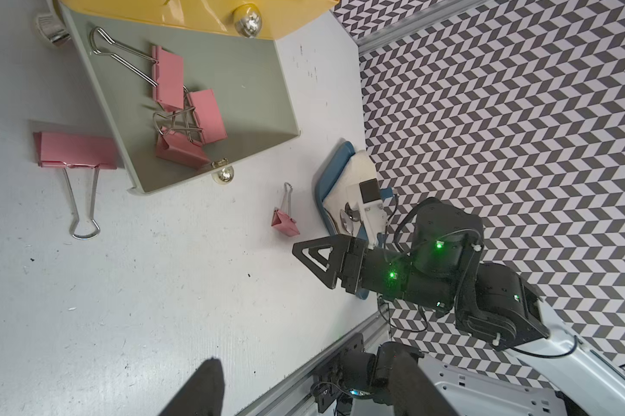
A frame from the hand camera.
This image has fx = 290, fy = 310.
Input: If the end effector should aim straight at the binder clip @ 64,151, what in-plane move is needed? Spell it out.
Output: left: eighteen centimetres / up: two centimetres
Input: if the hand moves 62 centimetres straight ahead, does it still fall short of the bottom drawer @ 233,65
Output: no
Input: Is the bottom drawer higher or lower than the gripper's aim point in the wrist camera, and by what distance? Spell it out.
Output: up: seven centimetres
Input: So is the bottom drawer left of the fingers, or right of them?
Output: left
Input: How far must you still advance to be level with the binder clip @ 64,151? Spell it out.
Output: sixteen centimetres
